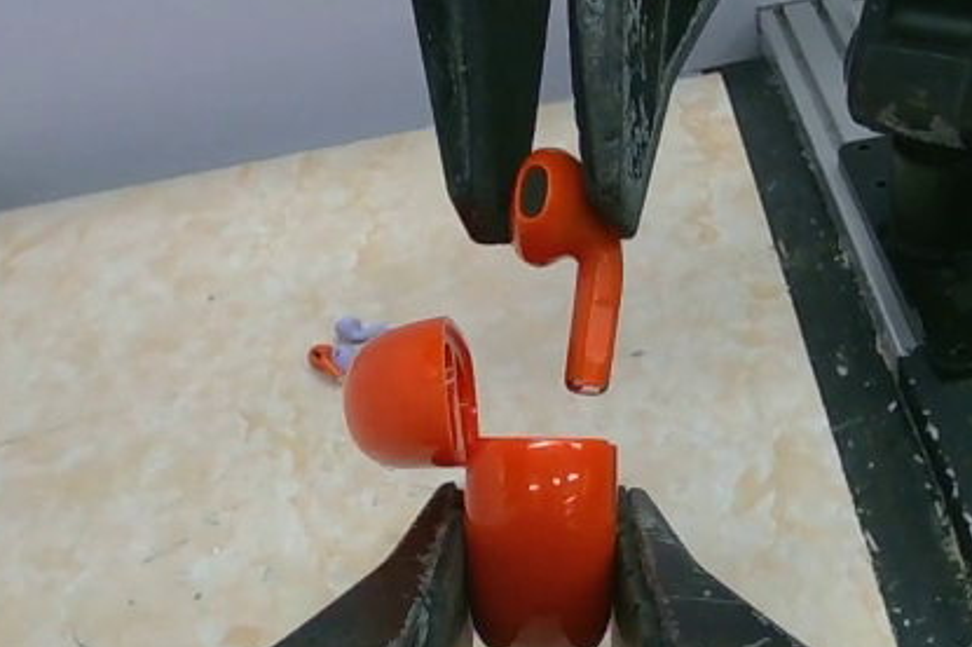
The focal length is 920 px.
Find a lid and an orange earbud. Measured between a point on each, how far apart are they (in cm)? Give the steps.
Lid: pixel (406, 394), depth ≈ 11.8 cm
Orange earbud: pixel (572, 254), depth ≈ 11.9 cm
Gap across the image ≈ 2.8 cm
Depth gap = 11.9 - 11.8 = 0.1 cm
Distance = sqrt(gap across the image^2 + depth gap^2) = sqrt(2.8^2 + 0.1^2) = 2.8 cm
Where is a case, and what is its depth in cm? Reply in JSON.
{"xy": [544, 566], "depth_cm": 11.3}
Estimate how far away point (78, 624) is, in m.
0.435
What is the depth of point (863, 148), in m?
0.556
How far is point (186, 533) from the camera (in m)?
0.462
